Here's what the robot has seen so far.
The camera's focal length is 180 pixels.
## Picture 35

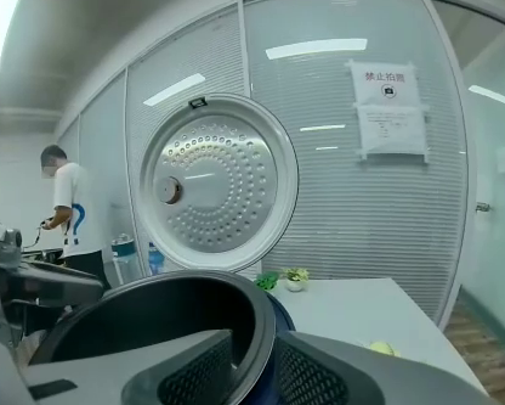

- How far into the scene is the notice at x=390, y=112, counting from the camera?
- about 709 millimeters
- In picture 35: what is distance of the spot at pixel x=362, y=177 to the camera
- about 791 millimeters
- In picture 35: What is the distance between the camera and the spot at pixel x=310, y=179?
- about 879 millimeters
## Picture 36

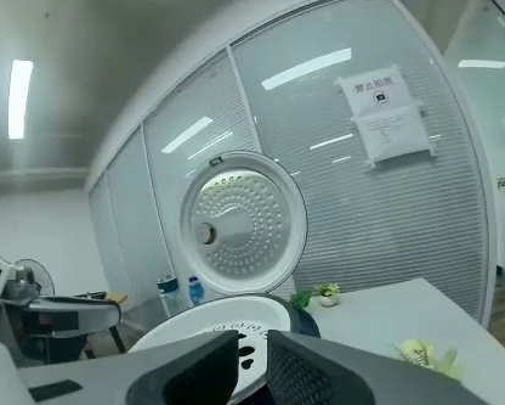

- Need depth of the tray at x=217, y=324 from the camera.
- about 268 millimeters
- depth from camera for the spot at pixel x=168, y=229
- about 1493 millimeters
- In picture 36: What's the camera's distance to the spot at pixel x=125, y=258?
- about 1967 millimeters
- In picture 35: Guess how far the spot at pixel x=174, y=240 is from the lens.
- about 287 millimeters
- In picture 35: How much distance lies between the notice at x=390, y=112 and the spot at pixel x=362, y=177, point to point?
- about 333 millimeters
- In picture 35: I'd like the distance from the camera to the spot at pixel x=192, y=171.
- about 279 millimeters
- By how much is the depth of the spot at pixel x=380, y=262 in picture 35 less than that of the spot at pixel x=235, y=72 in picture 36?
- 383 millimeters
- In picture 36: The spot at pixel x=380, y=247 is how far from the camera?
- about 771 millimeters
